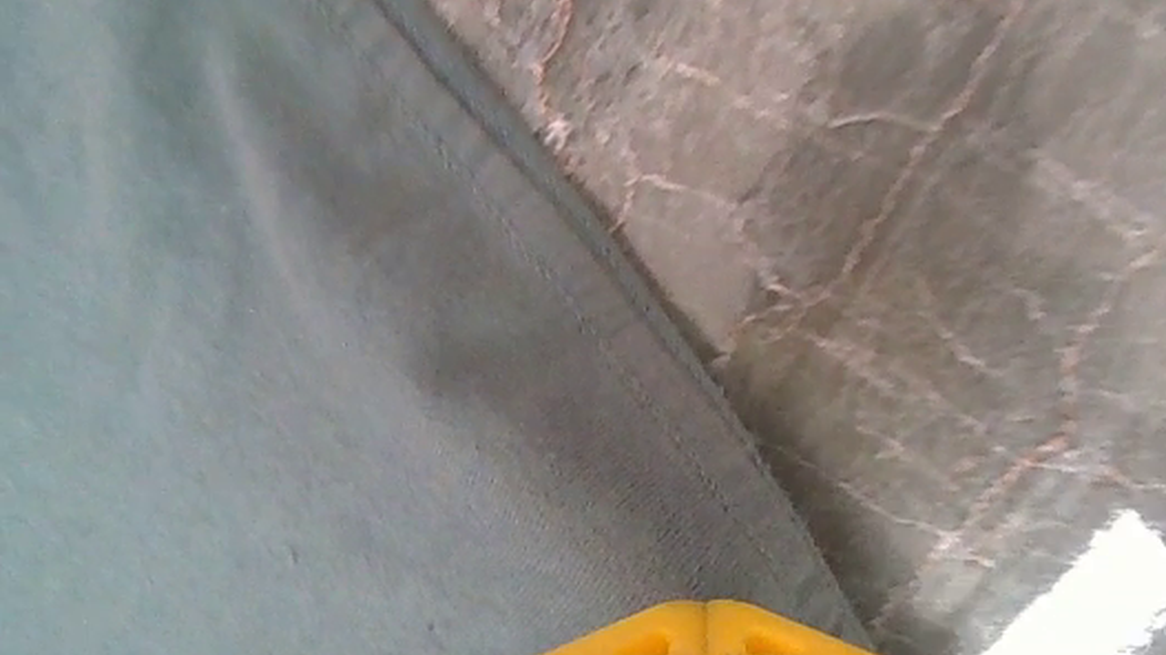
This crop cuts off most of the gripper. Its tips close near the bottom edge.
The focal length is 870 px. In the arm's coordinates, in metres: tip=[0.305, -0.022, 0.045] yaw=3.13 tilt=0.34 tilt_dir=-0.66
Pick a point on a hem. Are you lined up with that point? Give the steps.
Hem: at (660, 394)
Spot straight below the gripper: (771, 515)
Offset right in the picture ≈ -0.016 m
Offset up in the picture ≈ 0.017 m
Picture right, in the arm's axes = (cos(yaw), sin(yaw)) = (cos(3.13), sin(3.13)) = (-1.000, 0.012)
Picture up, in the arm's axes = (-sin(yaw), cos(yaw)) = (-0.012, -1.000)
Move = offset right * picture right + offset up * picture up = -0.016 * (-1.000, 0.012) + 0.017 * (-0.012, -1.000) = (0.016, -0.017) m
Goal = tip + move = (0.305, -0.022) + (0.016, -0.017) = (0.321, -0.039) m
Length of the move = sqrt(0.016^2 + (-0.017)^2) = 0.023 m
Lined up (within 0.02 m)? 0.023 >= 0.02, so no
